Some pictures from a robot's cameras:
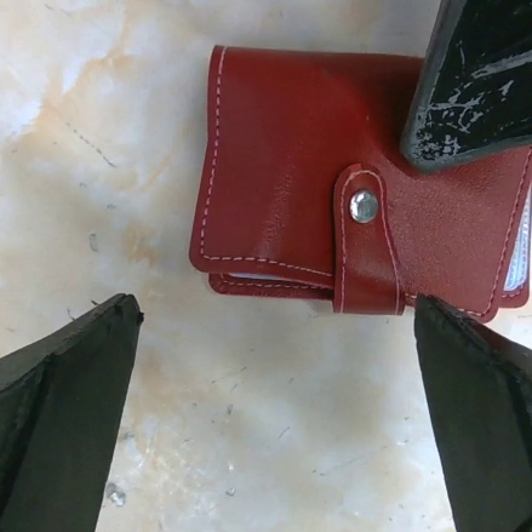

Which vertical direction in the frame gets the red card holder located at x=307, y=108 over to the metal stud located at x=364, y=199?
down
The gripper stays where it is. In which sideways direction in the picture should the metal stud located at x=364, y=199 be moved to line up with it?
left
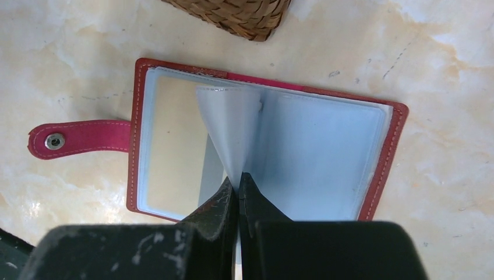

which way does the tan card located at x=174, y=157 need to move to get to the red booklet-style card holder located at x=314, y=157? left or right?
right
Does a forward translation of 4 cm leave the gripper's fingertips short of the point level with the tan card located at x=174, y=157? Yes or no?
no
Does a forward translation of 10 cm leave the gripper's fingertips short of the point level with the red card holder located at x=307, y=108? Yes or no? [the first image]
no
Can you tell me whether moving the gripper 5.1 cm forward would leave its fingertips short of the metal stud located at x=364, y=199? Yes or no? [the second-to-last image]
no
